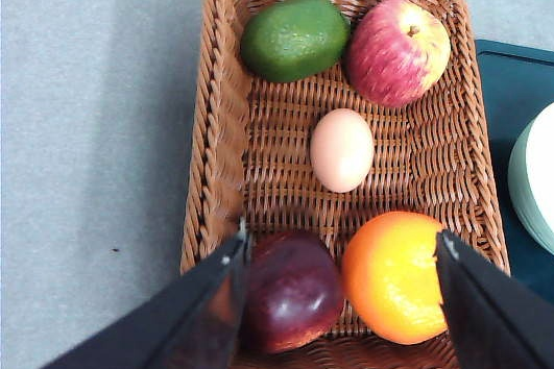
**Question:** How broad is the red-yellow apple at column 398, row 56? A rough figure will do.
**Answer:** 3 in

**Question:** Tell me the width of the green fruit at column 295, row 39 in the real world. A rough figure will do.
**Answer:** That'd be about 2 in.

